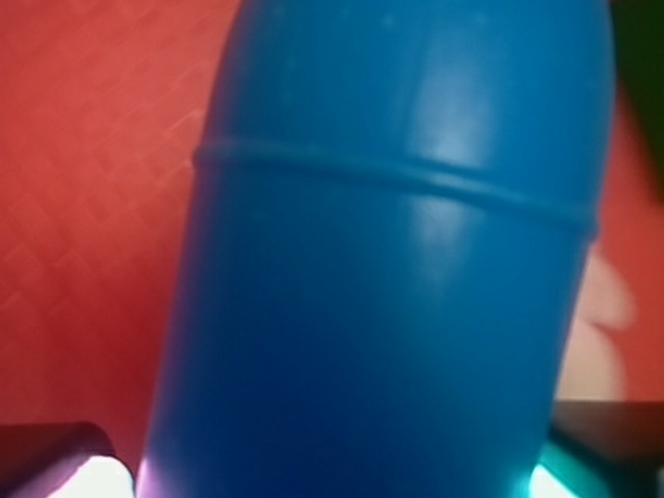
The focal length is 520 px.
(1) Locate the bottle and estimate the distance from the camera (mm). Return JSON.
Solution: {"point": [398, 279], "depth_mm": 55}
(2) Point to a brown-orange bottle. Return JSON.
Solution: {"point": null}
